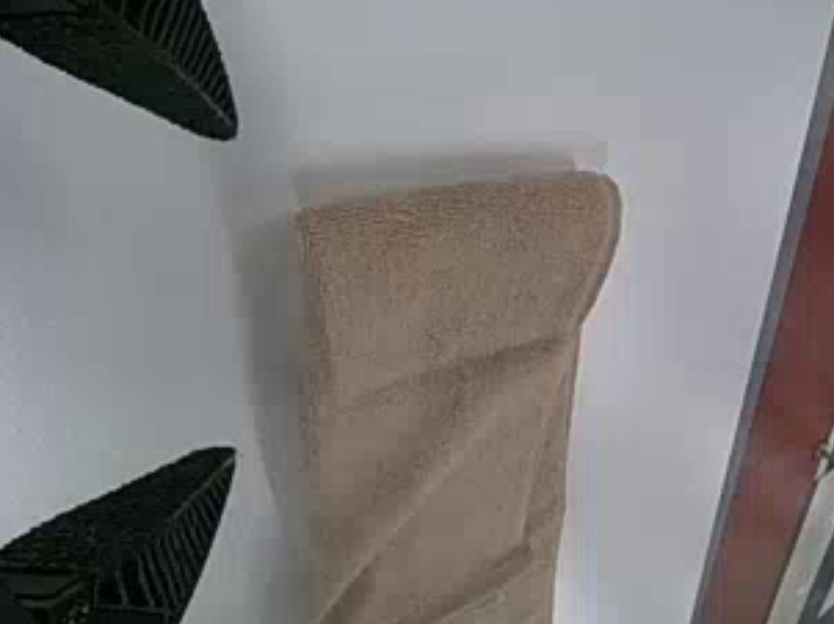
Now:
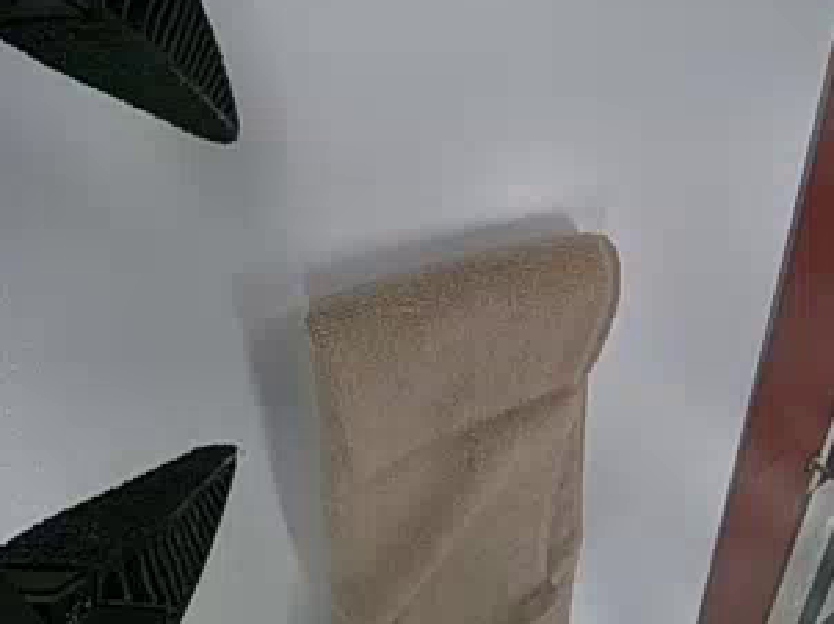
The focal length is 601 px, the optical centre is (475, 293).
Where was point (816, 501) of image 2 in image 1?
[822, 489]
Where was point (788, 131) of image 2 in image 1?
[789, 73]
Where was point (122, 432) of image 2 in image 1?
[101, 344]
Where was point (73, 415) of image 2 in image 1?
[49, 323]
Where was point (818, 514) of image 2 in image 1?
[824, 503]
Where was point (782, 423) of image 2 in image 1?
[789, 409]
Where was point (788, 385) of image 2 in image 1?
[795, 370]
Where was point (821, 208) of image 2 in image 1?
[831, 191]
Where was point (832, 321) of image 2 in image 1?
out of view
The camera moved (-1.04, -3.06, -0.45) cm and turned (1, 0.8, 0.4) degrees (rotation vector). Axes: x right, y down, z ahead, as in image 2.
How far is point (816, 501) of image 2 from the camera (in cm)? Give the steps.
In image 1: (822, 489)
Lens distortion: small
With the camera's turn undone = (822, 489) rotated by (-1, -0.8, -0.4) degrees = (814, 497)
Parallax in y = 497 − 501 = -4 px, too small to triangulate
Depth ≈ 336.1 cm
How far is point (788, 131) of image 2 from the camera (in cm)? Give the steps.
In image 1: (789, 73)
Lens distortion: small
With the camera's turn undone = (789, 73) rotated by (-1, -0.8, -0.4) degrees = (775, 84)
Parallax in y = 84 − 131 = -47 px
Pixels from centre = 84 − 293 = -209 px
Depth = (focal length × move down − pixels from centre × move ahead) ÷ parallax = (601 × (-3.06) − (-209) × (-0.45)) ÷ (-47) = (-1839.06 − 94.05) ÷ (-47) = -1933.11 ÷ (-47) = 41.1 cm
